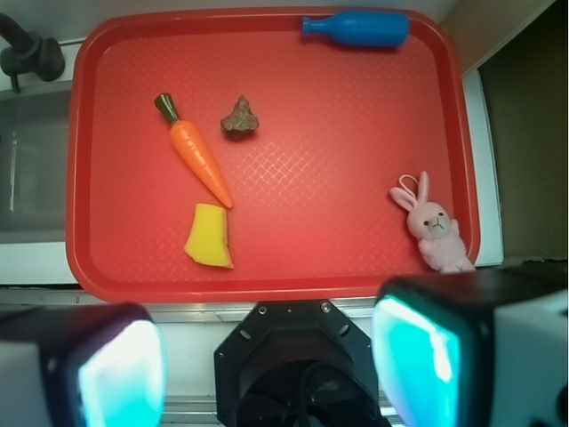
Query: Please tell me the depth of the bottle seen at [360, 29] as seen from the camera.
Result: About 29.3 centimeters.
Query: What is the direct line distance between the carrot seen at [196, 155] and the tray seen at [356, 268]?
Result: About 19.1 centimeters.
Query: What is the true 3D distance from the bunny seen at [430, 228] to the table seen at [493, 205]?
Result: About 10.0 centimeters.
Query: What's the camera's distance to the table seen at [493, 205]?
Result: About 30.4 centimeters.
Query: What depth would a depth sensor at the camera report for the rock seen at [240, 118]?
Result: About 27.2 centimeters.
